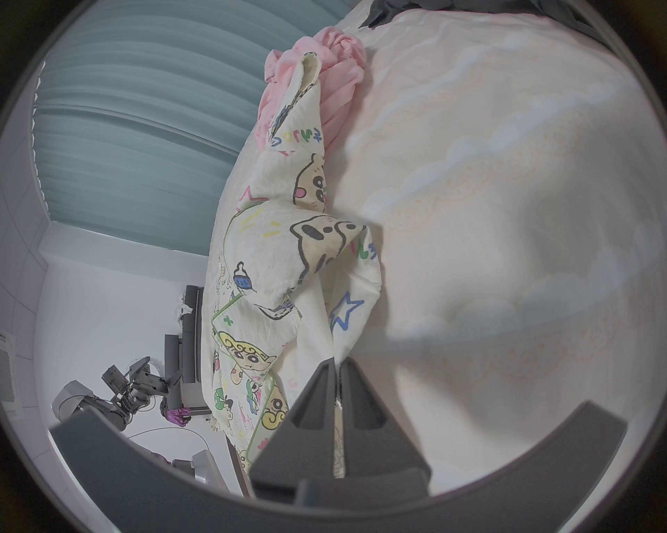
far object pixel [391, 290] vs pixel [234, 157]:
Pixel [234, 157].
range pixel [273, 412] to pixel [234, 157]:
1629 millimetres.
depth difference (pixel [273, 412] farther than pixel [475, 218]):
66 millimetres.
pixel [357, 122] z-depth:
134 millimetres.
